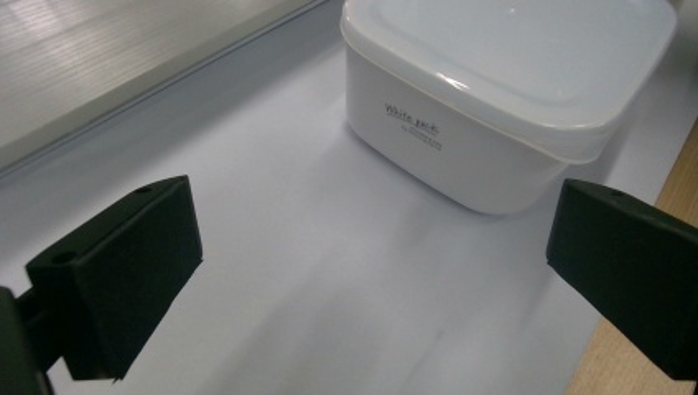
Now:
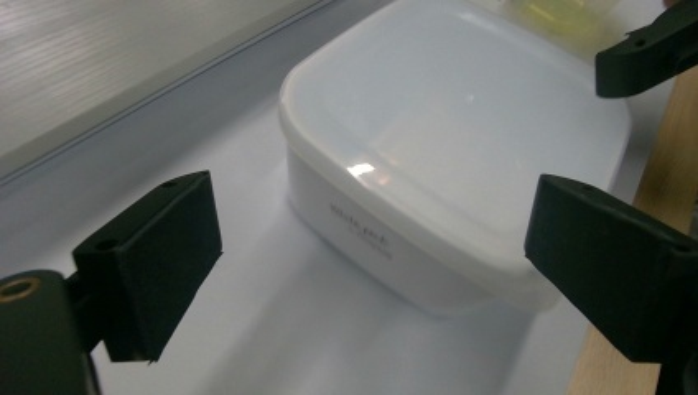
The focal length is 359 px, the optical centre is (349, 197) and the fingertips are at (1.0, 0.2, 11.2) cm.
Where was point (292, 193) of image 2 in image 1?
[348, 112]
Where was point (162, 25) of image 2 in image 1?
out of view
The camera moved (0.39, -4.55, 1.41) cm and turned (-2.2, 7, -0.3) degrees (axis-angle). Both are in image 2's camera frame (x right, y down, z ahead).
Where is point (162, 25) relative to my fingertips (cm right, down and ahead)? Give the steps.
In image 1: out of view, so can't triangulate
Depth ≈ 20.5 cm
Right of the camera ≈ -10.8 cm
Down from the camera ≈ -10.0 cm
From the fingertips = (right, down, depth) - fingertips = (-10.8, -10.0, 20.5) - (1.0, 0.2, 11.2) = (-11.8, -10.2, 9.3) cm
Between the fingers? no
